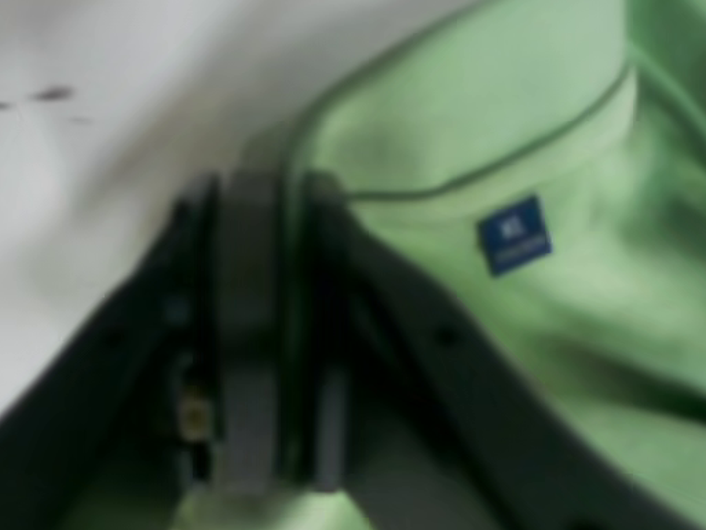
Which is closer to where the photo was taken from, the point at [529, 437] or the point at [194, 40]?
The point at [529, 437]
Tell me the distance from the camera to the T-shirt at [639, 320].
Around 23.7 cm
Can you estimate how far the point at [29, 8] is from the T-shirt at [639, 320]?
Around 21.0 cm
The point at [29, 8]: less than 40 cm from camera?
Yes
Give me the depth of the point at [46, 270].
Around 21.4 cm
What distance is the point at [75, 62] from the camera at?
Around 22.8 cm
how far is it the point at [194, 40] to the point at [46, 270]
Around 8.9 cm
